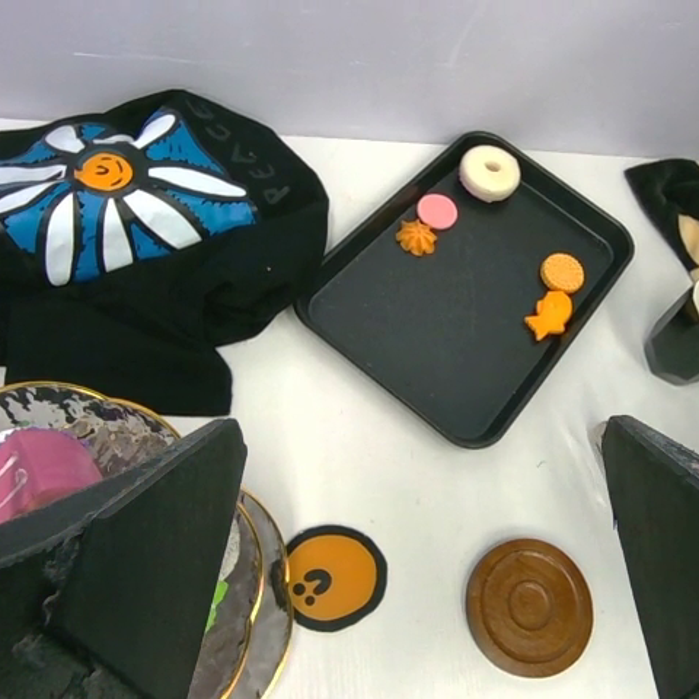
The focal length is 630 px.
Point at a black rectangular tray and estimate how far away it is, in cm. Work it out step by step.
Position in the image: (418, 316)
Edges: (376, 213), (562, 352)
Span in the image = √((562 − 376)² + (352 − 213)²) = 232 px
Physical span ≈ 24.0 cm
Depth = focal length × physical span ÷ span in the image = 630 × 24.0 ÷ 232 = 65.2 cm
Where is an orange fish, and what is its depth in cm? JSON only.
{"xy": [546, 324], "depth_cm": 65.0}
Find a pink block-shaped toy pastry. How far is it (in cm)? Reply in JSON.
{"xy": [37, 466], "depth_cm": 25.1}
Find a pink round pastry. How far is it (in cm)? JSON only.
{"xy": [436, 207], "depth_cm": 68.8}
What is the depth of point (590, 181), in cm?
77.0
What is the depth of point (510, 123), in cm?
72.6
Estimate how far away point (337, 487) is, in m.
0.54
